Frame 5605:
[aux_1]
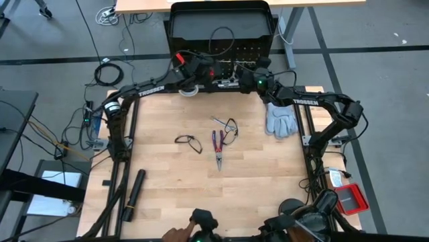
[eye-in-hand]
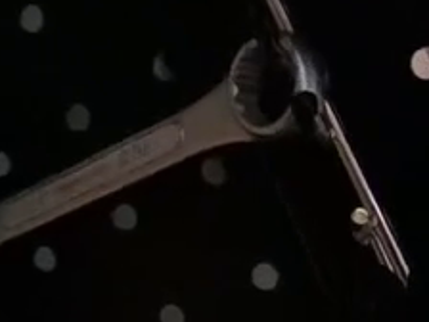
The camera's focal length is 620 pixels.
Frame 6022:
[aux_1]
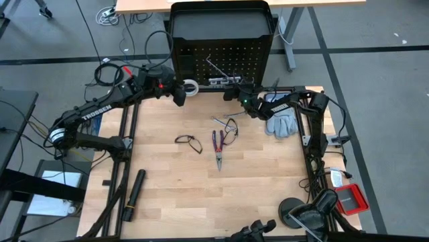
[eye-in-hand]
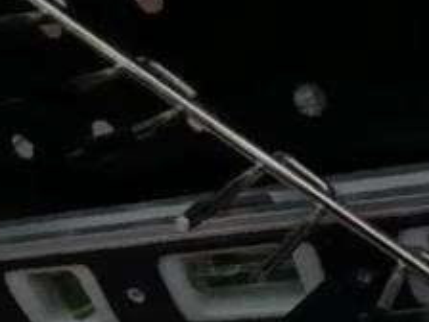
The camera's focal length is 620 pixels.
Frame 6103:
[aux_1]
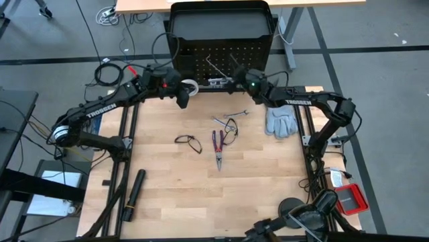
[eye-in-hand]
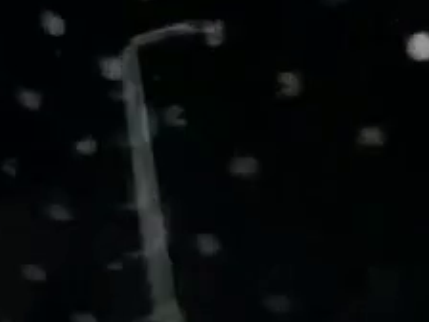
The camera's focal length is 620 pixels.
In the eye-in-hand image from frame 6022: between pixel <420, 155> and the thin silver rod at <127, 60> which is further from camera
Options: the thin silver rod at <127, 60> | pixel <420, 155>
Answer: the thin silver rod at <127, 60>
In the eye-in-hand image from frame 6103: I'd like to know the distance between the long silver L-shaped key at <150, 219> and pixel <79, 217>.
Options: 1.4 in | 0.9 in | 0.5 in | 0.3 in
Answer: 1.4 in
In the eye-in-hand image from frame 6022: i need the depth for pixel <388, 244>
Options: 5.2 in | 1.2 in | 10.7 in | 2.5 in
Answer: 5.2 in
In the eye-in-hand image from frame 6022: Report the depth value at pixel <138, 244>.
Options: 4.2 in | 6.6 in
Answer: 6.6 in
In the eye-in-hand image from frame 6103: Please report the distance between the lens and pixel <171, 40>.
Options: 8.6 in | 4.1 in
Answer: 8.6 in
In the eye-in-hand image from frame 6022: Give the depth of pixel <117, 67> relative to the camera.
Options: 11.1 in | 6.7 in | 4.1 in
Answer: 6.7 in
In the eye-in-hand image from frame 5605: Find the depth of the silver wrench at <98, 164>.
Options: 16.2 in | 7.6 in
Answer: 7.6 in
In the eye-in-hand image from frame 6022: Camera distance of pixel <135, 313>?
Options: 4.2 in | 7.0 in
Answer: 7.0 in
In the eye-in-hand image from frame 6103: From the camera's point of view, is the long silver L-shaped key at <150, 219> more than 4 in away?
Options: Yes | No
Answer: Yes
